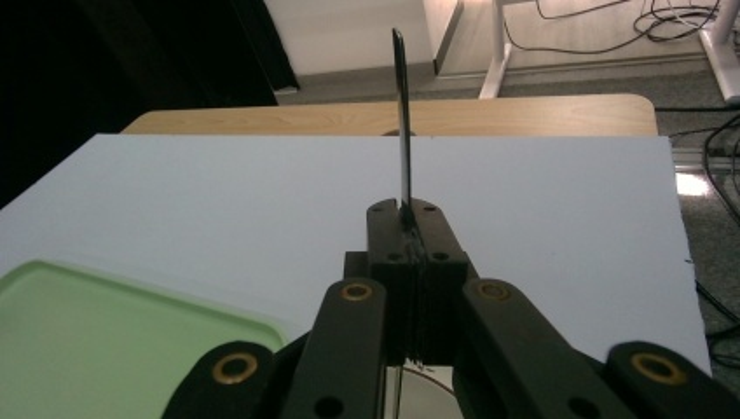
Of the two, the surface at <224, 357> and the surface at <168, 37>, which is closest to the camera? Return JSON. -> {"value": "surface at <224, 357>"}
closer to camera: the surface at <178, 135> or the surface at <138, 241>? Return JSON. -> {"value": "surface at <138, 241>"}
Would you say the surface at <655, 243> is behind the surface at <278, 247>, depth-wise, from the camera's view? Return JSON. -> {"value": false}
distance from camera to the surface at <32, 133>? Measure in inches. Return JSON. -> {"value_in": 40.0}
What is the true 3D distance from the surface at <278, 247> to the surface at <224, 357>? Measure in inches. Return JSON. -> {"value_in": 11.4}
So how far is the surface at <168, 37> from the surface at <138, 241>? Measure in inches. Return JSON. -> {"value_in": 50.9}
